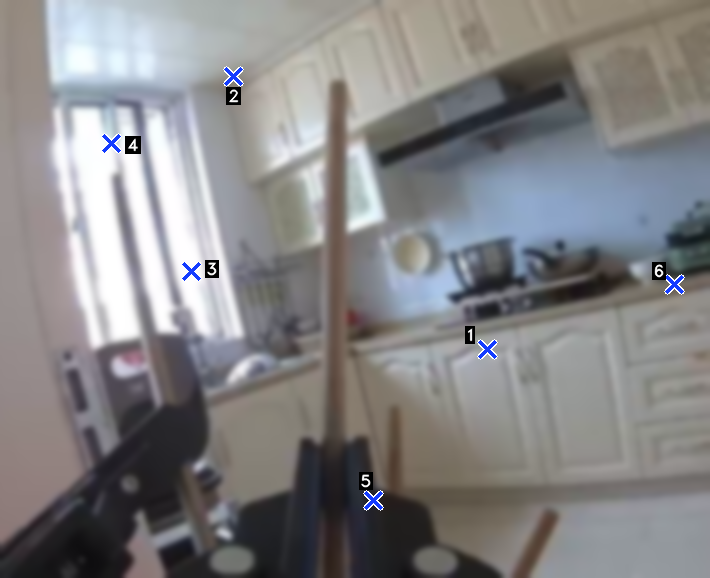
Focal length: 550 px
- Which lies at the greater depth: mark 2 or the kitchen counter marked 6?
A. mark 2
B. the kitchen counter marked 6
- A.
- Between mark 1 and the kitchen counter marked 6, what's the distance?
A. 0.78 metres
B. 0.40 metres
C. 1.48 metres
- A.
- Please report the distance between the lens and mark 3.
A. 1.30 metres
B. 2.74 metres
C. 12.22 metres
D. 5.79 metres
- B.
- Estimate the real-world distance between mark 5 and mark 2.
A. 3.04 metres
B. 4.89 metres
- A.
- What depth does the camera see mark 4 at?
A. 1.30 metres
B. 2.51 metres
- B.
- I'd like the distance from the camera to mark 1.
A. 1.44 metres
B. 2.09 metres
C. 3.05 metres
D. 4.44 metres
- B.
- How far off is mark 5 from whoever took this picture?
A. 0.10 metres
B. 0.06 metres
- A.
